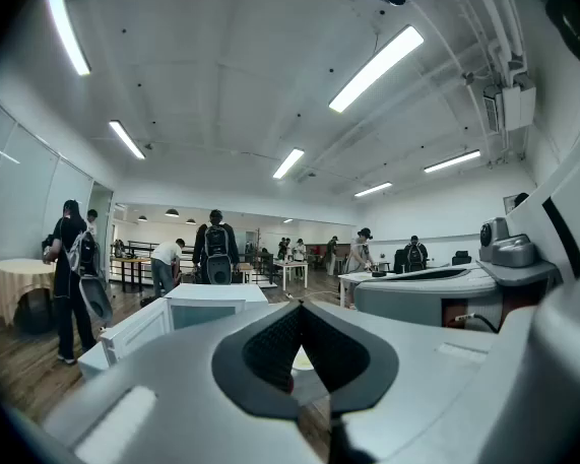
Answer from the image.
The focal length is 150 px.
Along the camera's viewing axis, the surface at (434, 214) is 11.5 feet out.
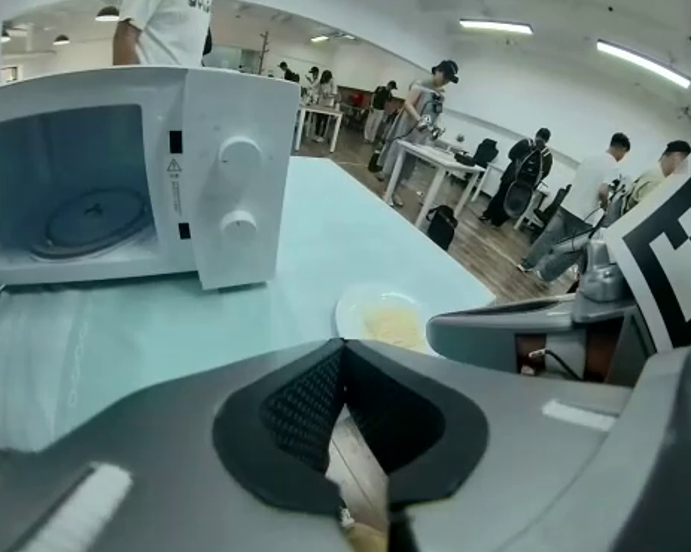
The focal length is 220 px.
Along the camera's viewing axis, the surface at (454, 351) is 0.4 feet out.
